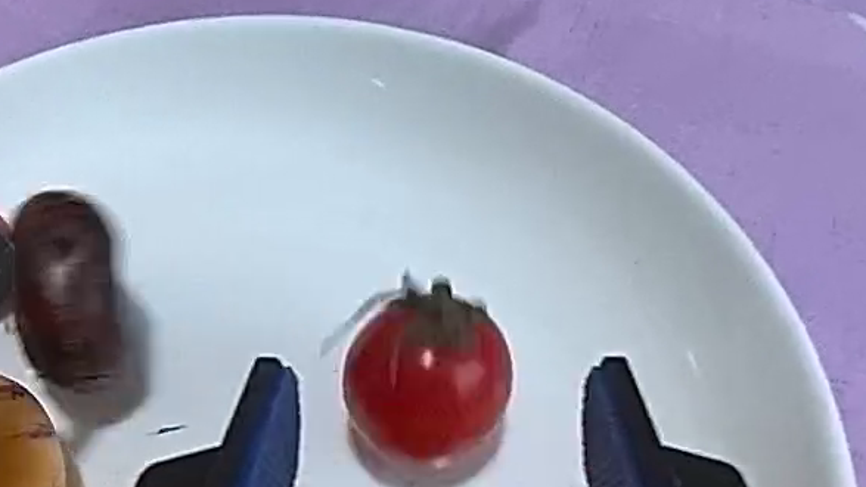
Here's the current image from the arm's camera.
Getting the red tomato at (431, 359) to the dark wrinkled fruit at (70, 312) means moving it which way on screen, right or left?
left
Is the width of the red tomato at (431, 359) greater than 0.01 metres? Answer yes or no.
yes
